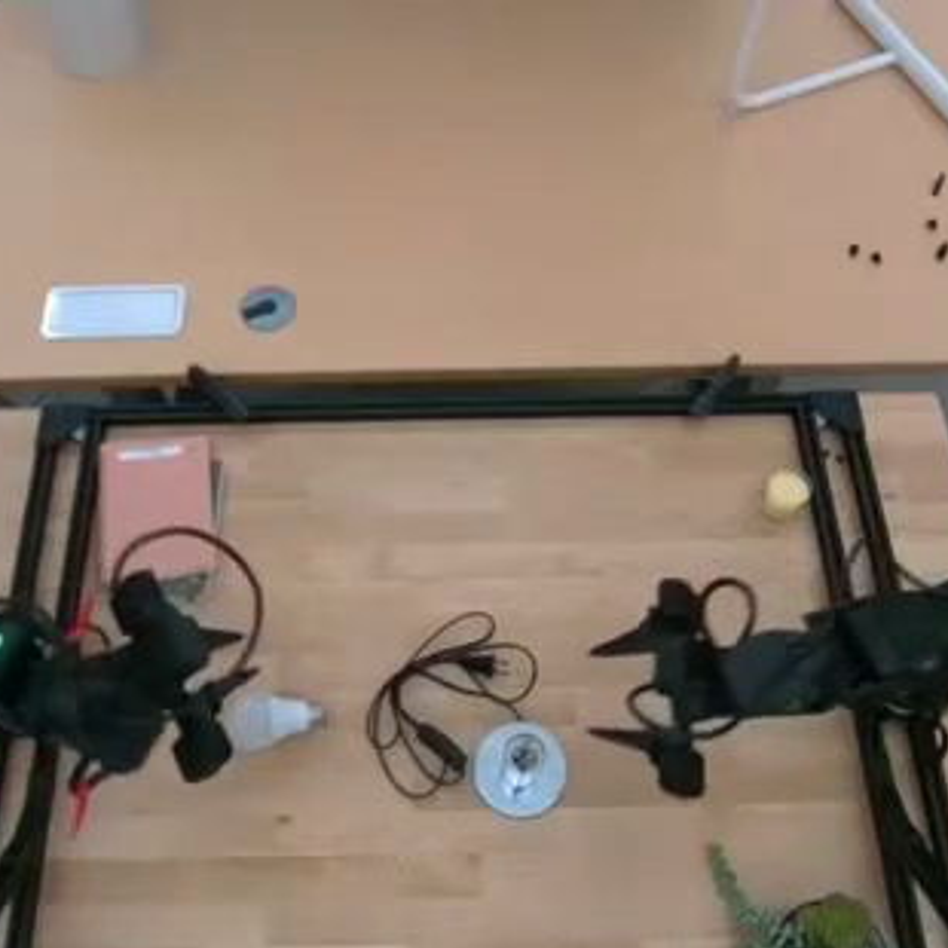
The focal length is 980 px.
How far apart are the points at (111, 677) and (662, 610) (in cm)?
47.0
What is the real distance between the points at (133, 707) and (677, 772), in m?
0.435
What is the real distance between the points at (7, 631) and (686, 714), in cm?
52.5
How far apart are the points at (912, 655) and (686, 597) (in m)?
0.189
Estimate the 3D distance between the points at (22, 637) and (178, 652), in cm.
11.6
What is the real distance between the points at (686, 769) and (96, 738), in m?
0.465
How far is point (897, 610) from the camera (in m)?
0.765
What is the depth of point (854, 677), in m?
0.753
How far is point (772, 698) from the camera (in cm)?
72.2
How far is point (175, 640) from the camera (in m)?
0.781
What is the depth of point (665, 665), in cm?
79.1
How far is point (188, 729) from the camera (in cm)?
81.3
